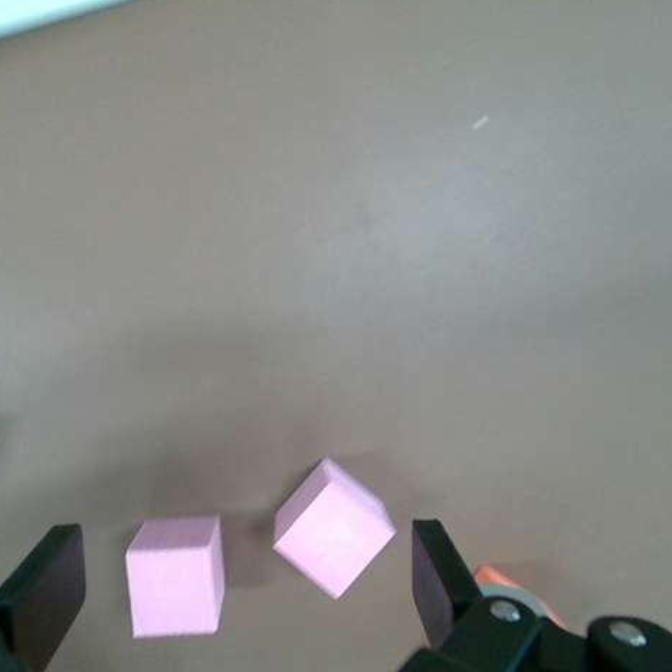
lateral move to align with the small pink block at 334,524 ... right: 4.7 centimetres
